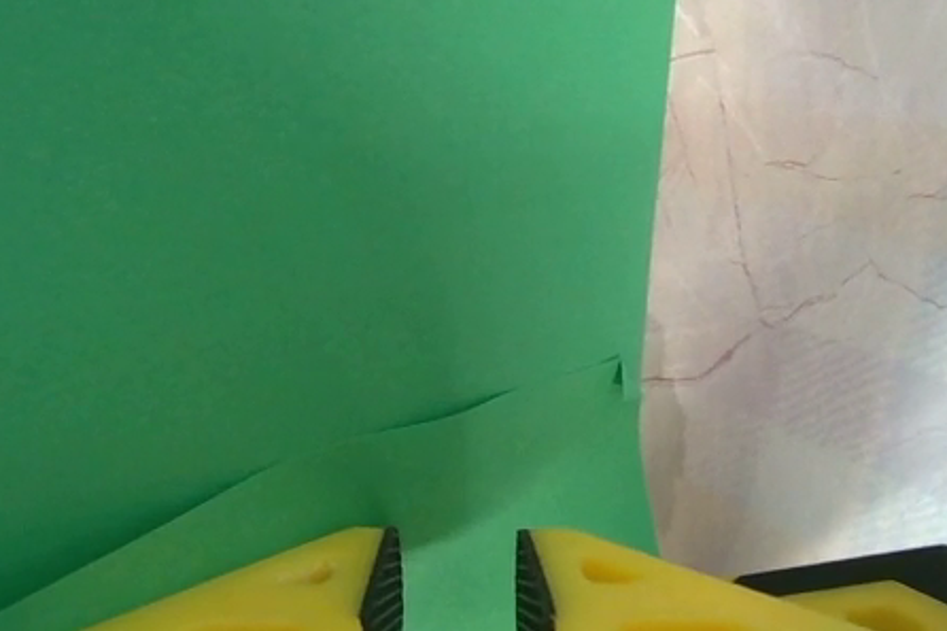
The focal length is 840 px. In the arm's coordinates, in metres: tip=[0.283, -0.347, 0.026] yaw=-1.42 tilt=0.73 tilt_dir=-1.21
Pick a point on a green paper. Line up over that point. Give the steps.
Green paper: pixel (540, 455)
Where the gripper would land: (421, 544)
Gap right in the picture ≈ 0.019 m
Gap up in the picture ≈ 0.004 m
Picture right, in the arm's axes = (cos(yaw), sin(yaw)) = (cos(-1.42), sin(-1.42)) = (0.150, -0.989)
Picture up, in the arm's axes = (-sin(yaw), cos(yaw)) = (0.989, 0.150)
Move = gap right * picture right + gap up * picture up = 0.019 * (0.150, -0.989) + 0.004 * (0.989, 0.150) = (0.007, -0.018) m
Target = tip + move = (0.283, -0.347) + (0.007, -0.018) = (0.290, -0.365) m
Distance to move = sqrt(0.007^2 + (-0.018)^2) = 0.019 m
Lined up before the move (within 0.02 m)? 0.019 < 0.02, so yes
